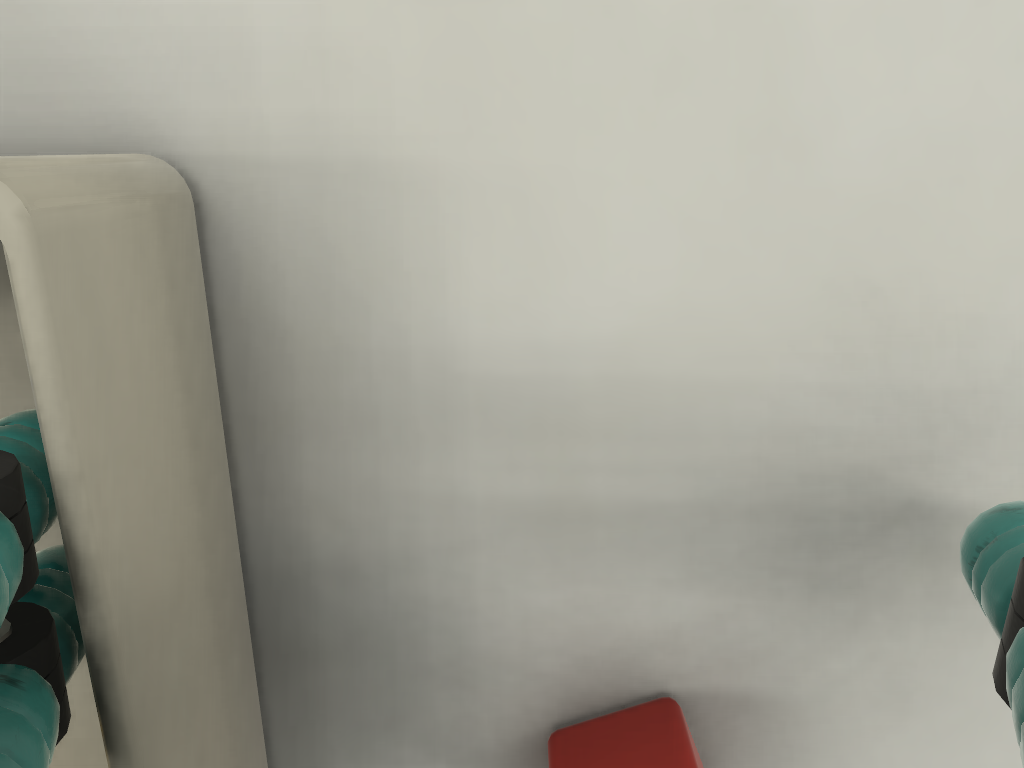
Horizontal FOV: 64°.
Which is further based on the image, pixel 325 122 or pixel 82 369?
pixel 325 122

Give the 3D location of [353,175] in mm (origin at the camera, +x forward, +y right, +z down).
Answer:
(134, -26, -34)

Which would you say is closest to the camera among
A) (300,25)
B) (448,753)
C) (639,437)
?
(300,25)

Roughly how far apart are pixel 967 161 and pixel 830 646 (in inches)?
3.66

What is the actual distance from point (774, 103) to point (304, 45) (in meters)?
0.075

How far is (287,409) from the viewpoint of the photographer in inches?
5.74

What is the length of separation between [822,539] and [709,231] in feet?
0.206

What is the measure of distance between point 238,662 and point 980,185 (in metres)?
0.153

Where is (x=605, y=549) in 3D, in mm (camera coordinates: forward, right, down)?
(154, 18, 31)

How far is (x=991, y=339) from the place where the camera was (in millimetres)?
142

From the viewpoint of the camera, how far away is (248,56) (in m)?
0.129

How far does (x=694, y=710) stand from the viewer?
0.540ft

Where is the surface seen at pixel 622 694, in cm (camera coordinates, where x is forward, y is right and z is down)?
(16.3, 2.2, 6.3)

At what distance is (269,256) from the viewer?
5.43 inches

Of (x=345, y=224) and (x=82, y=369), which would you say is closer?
(x=82, y=369)

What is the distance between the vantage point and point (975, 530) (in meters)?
0.123

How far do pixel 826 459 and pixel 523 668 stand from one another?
0.071m

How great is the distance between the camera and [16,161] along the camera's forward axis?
0.315ft

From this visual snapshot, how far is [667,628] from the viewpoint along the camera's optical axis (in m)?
0.159

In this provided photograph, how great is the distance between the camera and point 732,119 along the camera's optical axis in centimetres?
13.1

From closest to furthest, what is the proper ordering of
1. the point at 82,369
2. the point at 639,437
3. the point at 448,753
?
the point at 82,369, the point at 639,437, the point at 448,753

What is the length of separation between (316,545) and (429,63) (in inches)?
3.49
